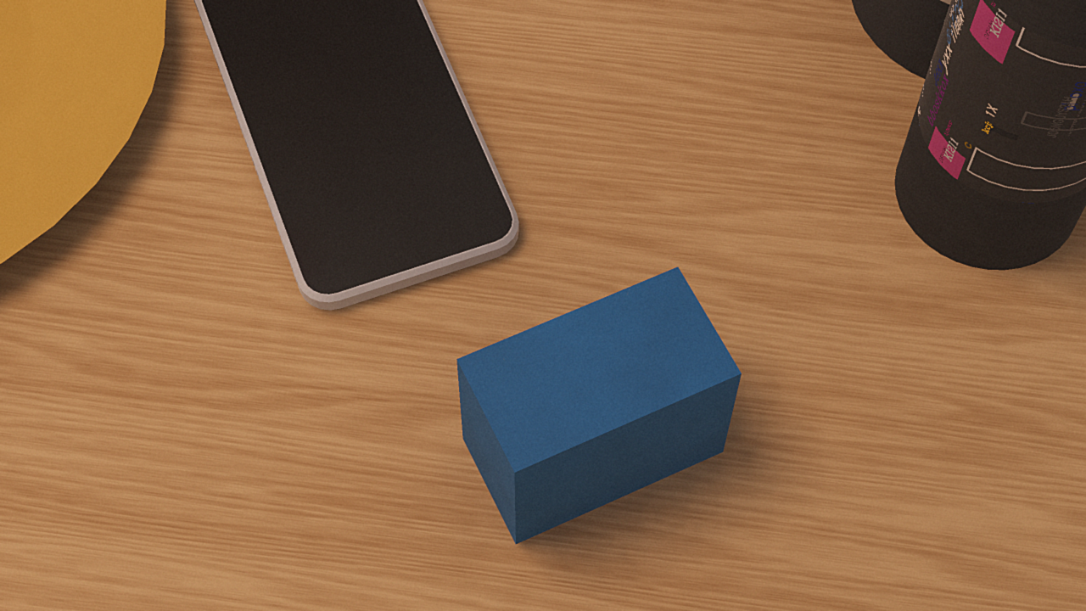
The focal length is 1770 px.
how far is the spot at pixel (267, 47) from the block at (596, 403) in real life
0.191 m

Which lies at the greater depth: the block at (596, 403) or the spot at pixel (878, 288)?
the spot at pixel (878, 288)

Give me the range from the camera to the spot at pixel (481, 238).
0.557 m

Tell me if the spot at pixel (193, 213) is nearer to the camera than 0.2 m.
nope

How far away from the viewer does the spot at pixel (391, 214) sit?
0.561 m

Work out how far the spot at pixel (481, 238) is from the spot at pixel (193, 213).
0.094 m

